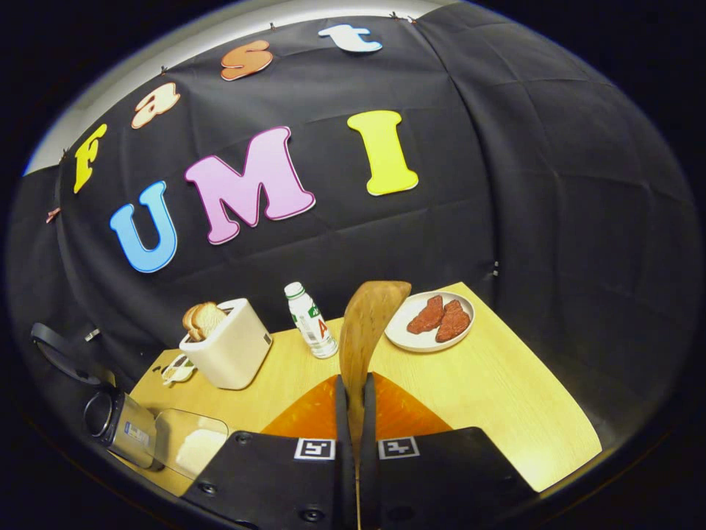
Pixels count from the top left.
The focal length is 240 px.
1. For this photo, is the toaster located at column 227, row 353 or the wooden spoon located at column 368, row 324 closer to the camera?
[A] the wooden spoon [B] the toaster
[A]
2. For this photo, is the bottle located at column 312, row 320 or the point at column 515, row 422 closer to the camera?
[A] the point at column 515, row 422 [B] the bottle located at column 312, row 320
[A]
3. For this photo, is the point at column 382, row 369 or the point at column 409, row 422 closer to the camera?
[A] the point at column 382, row 369 [B] the point at column 409, row 422
[B]
4. For this photo, is the plate located at column 407, row 337 or the point at column 418, row 196 closer to the camera?
[A] the point at column 418, row 196 [B] the plate located at column 407, row 337
[B]
5. For this photo, is the point at column 296, row 419 or the point at column 399, row 188 closer to the camera?
[A] the point at column 399, row 188 [B] the point at column 296, row 419
[B]
6. i need the depth for the point at column 343, row 445
[centimetres] Roughly is fine.
6 centimetres.
